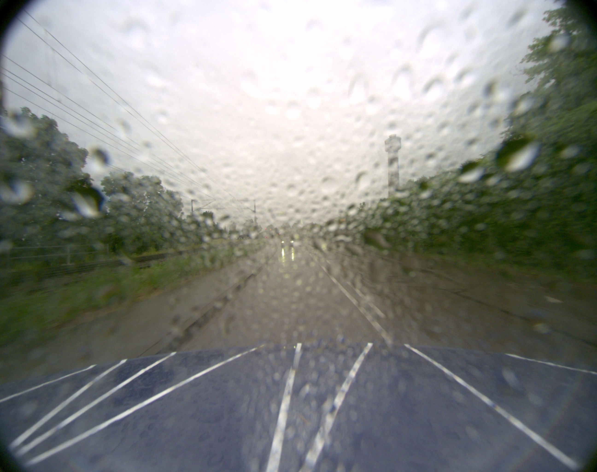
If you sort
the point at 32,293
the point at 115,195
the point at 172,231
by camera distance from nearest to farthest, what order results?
the point at 32,293 < the point at 115,195 < the point at 172,231

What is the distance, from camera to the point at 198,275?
25.8 ft

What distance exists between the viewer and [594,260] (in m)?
4.81

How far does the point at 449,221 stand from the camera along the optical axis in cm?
903

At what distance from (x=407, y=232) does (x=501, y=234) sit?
6.22 metres

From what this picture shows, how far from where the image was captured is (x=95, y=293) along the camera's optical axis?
4.14 metres

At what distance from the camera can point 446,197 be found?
9.44 metres

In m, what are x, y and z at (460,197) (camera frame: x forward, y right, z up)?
(8.25, 6.31, 1.62)

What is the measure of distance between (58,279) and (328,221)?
3803 cm

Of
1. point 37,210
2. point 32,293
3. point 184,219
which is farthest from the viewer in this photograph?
point 184,219

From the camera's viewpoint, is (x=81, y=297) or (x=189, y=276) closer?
(x=81, y=297)

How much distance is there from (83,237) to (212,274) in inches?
482

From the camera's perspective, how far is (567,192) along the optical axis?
507 centimetres

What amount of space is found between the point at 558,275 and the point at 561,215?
1.71 metres

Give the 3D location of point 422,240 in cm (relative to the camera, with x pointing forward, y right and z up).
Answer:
(1180, 692, -10)

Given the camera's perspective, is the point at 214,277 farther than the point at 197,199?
No

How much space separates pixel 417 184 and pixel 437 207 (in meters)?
23.0

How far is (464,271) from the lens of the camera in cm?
817

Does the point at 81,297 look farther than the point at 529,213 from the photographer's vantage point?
No

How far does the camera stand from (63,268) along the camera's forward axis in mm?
11180

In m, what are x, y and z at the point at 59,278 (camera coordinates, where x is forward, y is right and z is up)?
(8.09, -9.29, -1.55)

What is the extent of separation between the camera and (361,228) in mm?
22387

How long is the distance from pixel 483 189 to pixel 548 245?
283 cm
